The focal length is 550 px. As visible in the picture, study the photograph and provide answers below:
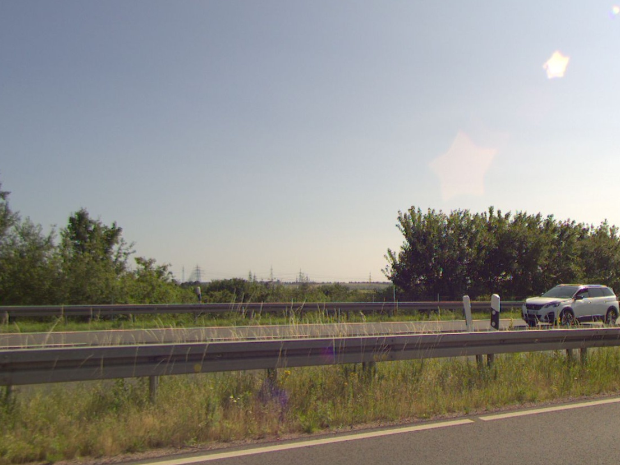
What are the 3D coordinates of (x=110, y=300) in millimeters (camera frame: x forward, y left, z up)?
(21910, 7399, -2512)

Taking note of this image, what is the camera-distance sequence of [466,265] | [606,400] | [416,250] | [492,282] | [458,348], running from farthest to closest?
[492,282] → [466,265] → [416,250] → [458,348] → [606,400]

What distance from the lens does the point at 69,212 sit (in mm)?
23461

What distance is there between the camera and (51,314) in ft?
72.4

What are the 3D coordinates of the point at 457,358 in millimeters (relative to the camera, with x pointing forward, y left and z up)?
(7882, -2192, -1796)

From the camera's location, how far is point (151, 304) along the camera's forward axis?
1943 cm

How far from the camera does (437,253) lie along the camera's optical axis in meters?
27.2

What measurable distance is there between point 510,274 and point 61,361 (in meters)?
29.0

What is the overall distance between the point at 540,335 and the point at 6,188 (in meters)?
19.8

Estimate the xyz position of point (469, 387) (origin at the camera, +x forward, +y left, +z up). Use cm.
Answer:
(709, -214, -200)

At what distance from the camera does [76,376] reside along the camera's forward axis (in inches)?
213

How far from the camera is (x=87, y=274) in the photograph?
21.2 m

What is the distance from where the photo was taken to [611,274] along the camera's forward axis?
1310 inches

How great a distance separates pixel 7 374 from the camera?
206 inches

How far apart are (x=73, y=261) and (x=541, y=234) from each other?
2343cm

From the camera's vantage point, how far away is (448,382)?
703 cm

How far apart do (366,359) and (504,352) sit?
9.40 feet

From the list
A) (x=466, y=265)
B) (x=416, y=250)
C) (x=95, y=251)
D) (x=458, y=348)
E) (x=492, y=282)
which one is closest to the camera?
(x=458, y=348)

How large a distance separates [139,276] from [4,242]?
5.00 meters

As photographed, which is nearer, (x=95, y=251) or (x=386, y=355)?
(x=386, y=355)

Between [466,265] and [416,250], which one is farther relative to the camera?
[466,265]

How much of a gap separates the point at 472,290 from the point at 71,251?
19369 millimetres

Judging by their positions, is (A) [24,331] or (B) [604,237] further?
(B) [604,237]
